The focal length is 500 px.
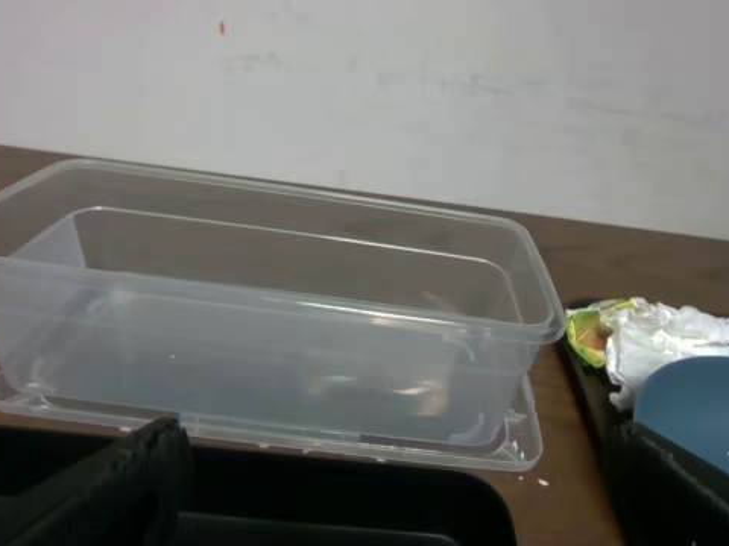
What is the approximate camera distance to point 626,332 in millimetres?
347

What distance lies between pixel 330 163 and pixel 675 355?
0.42 meters

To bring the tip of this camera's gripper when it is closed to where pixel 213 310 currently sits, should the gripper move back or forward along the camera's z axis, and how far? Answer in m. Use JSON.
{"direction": "forward", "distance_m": 0.154}

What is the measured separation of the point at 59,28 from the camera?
53.8 centimetres

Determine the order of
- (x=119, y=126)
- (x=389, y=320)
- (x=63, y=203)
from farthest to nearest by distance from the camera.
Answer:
(x=119, y=126) → (x=63, y=203) → (x=389, y=320)

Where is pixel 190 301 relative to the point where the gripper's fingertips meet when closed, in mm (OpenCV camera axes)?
(-89, -20, 150)

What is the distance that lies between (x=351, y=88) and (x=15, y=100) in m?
0.38

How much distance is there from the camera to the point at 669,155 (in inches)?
22.26

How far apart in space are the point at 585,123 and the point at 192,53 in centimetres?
44.5

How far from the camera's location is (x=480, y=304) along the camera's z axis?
36.6 cm

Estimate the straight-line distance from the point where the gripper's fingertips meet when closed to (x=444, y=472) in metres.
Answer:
0.15

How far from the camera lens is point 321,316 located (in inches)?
9.48

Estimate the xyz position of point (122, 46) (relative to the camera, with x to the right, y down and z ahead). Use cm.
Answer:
(-25.8, -24.3, 54.2)

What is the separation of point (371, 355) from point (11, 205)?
22.5cm

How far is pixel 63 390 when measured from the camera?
0.980 ft

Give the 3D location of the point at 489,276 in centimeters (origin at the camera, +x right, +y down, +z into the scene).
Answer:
(9.1, 0.3, 35.3)

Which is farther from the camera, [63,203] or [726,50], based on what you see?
[726,50]

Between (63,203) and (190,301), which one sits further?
(63,203)

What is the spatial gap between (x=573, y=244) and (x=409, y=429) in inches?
14.11

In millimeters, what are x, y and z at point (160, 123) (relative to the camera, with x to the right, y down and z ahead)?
(-235, -173, 585)

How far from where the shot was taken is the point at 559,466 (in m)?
0.29

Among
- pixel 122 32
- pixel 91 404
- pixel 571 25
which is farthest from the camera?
pixel 122 32

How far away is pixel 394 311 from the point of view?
9.41 inches

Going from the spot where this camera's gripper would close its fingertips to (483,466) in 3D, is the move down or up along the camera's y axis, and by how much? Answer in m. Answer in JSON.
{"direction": "down", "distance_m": 0.079}

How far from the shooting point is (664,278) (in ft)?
1.65

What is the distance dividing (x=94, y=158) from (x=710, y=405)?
2.200 ft

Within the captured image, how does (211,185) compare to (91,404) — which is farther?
(211,185)
